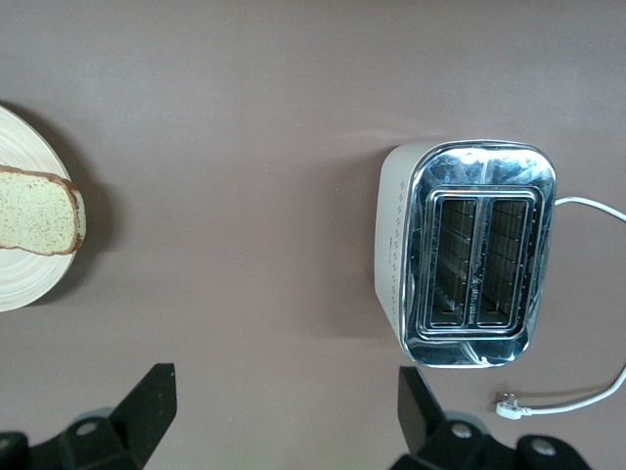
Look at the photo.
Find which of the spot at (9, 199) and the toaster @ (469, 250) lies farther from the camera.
the spot at (9, 199)
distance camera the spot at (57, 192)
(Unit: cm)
47.9 centimeters
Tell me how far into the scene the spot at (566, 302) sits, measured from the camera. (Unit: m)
0.602 meters
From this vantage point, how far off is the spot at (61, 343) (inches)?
23.3 inches
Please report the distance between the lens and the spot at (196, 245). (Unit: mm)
562 millimeters
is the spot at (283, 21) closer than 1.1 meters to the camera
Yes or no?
yes
